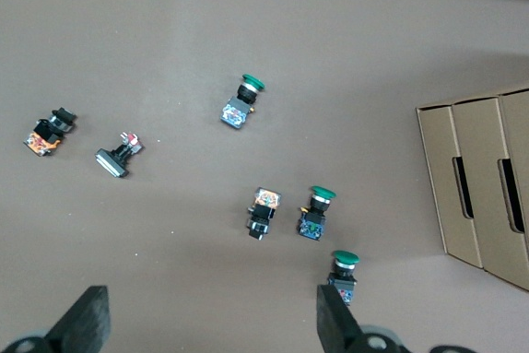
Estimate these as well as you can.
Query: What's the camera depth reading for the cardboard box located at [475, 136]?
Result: The cardboard box located at [475, 136] sits about 0.445 meters away.
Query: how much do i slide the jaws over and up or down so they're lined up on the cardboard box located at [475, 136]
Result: 0.314 meters to the right and 0.066 meters up.
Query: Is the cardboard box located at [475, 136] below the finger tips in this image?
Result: No.
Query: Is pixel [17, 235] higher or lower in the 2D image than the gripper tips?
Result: Pixel [17, 235] is higher in the 2D image.
